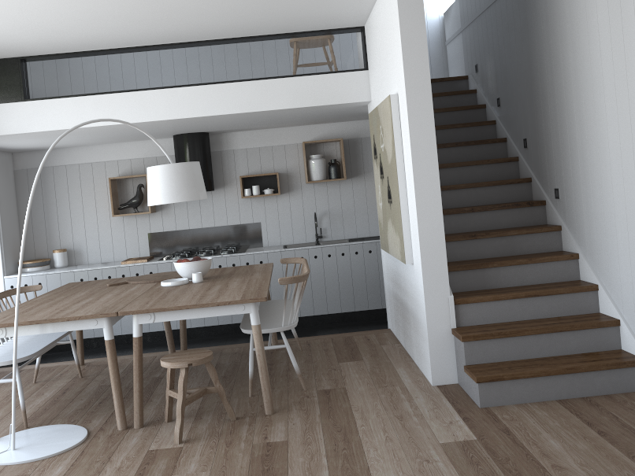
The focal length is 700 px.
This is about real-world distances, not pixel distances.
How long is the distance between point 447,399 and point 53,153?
576 centimetres

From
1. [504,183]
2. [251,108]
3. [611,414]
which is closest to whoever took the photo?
[611,414]

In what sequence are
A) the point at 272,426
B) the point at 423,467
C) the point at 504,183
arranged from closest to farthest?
the point at 423,467 → the point at 272,426 → the point at 504,183

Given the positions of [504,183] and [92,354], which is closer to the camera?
[504,183]

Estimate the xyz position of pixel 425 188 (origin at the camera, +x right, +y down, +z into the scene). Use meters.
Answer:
(0.73, -0.33, 4.67)

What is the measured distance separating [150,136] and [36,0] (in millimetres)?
1193

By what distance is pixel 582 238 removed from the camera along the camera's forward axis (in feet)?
16.4

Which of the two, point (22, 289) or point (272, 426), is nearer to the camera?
point (272, 426)

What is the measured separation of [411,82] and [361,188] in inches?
147

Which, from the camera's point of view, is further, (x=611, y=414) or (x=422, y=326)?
(x=422, y=326)

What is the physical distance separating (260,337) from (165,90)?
9.43 feet

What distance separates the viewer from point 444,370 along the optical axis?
4.76m

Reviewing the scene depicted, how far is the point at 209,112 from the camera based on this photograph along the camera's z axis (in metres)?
6.31

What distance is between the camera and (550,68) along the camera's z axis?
520cm

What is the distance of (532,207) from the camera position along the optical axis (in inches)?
219

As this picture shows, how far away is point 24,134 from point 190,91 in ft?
5.31

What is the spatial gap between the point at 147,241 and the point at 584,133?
17.3 feet

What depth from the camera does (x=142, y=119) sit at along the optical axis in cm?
629

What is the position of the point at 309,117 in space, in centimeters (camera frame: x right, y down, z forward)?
(-9, -129, 736)

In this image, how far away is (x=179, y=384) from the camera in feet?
13.7

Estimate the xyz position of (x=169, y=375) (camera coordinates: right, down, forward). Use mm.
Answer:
(-921, 859, 4401)

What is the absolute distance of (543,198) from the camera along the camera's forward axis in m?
5.61

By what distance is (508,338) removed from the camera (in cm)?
451
